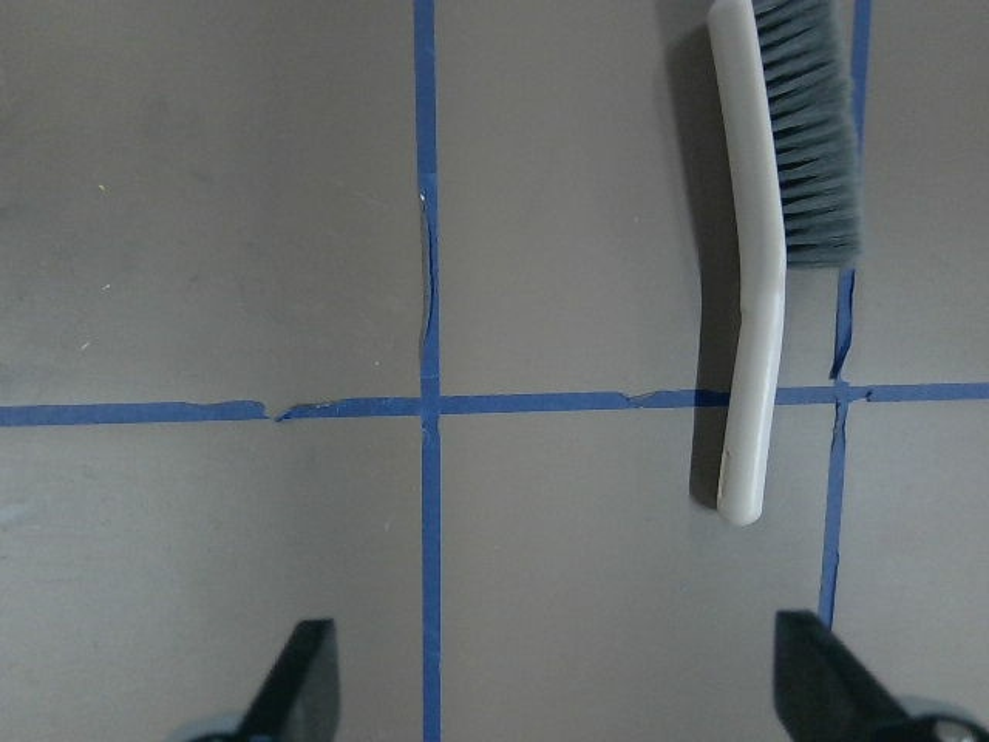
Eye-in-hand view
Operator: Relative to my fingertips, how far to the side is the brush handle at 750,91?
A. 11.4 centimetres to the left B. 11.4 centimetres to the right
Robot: B
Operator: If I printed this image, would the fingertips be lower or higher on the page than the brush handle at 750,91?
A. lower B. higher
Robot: A
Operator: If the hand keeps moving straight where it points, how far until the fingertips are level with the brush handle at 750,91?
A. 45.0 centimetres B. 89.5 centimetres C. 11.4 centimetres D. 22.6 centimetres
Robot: D
